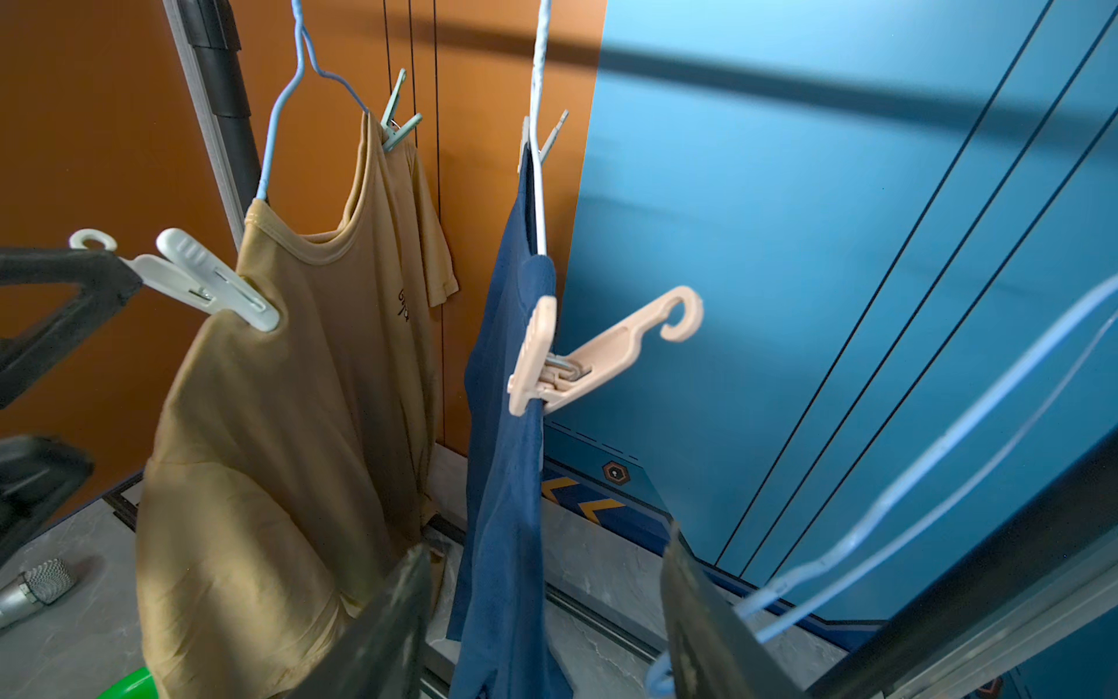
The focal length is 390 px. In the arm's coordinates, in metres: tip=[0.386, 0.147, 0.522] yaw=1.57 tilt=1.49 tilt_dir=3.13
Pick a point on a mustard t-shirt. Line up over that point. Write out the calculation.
Mustard t-shirt: at (285, 479)
Going straight down, the gripper lands at: (533, 648)
Offset right in the picture ≈ -0.150 m
Offset up in the picture ≈ 0.108 m
Picture right, in the arm's axes = (cos(yaw), sin(yaw)) = (cos(1.57), sin(1.57)) = (0.001, 1.000)
Picture up, in the arm's axes = (-sin(yaw), cos(yaw)) = (-1.000, 0.001)
Move = offset right × picture right + offset up × picture up = -0.150 × (0.001, 1.000) + 0.108 × (-1.000, 0.001) = (-0.108, -0.150) m
Goal = tip + move = (0.386, 0.147) + (-0.108, -0.150) = (0.278, -0.003) m
Distance to move = √((-0.108)² + (-0.150)²) = 0.185 m
Lined up to begin with (within 0.02 m)? 0.185 ≥ 0.02, so no
